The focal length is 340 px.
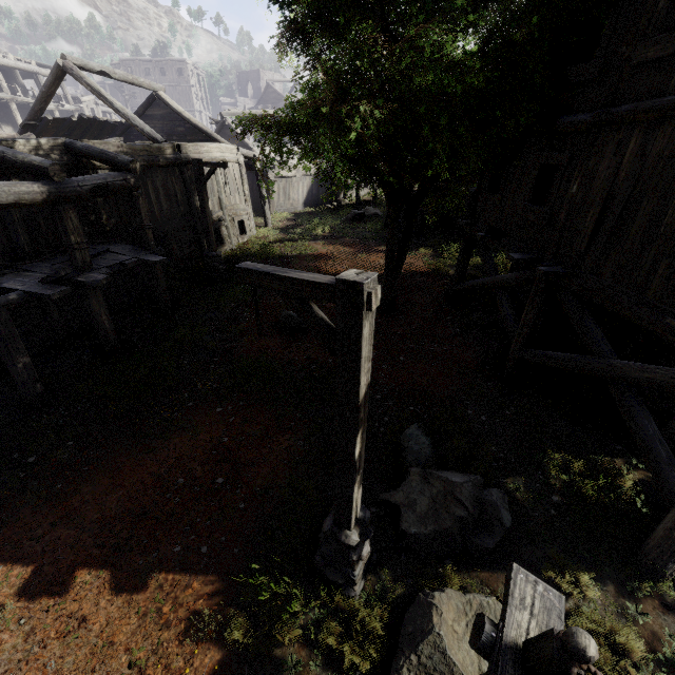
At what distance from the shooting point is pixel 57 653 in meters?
4.55

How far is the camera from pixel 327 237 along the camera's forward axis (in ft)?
67.9

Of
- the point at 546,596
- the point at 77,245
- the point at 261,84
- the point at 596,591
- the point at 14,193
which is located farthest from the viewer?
the point at 261,84

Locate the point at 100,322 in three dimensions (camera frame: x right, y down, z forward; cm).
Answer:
(-688, -44, 980)

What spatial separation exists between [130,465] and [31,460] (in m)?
2.14

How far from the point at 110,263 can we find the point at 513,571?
11.5 meters

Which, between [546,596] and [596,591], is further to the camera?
[596,591]

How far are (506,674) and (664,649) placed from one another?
3.76 m

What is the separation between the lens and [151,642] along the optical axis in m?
4.63

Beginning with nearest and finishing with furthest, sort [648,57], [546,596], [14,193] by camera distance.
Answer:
1. [546,596]
2. [648,57]
3. [14,193]

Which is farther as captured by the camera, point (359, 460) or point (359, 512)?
point (359, 512)

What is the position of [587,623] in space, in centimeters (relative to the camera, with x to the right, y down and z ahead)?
(340, 389, 458)

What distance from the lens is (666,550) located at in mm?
4871

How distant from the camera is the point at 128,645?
4.61 m

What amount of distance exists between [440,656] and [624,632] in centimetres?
260

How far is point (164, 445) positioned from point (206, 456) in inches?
41.6

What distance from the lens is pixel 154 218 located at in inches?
542

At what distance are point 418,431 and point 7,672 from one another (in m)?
7.17

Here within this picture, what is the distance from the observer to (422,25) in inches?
195

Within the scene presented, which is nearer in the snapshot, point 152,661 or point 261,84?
point 152,661

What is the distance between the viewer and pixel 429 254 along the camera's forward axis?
17.7m

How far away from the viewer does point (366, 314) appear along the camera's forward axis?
122 inches

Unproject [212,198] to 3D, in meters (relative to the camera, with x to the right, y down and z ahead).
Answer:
(-6.27, -6.96, 16.94)
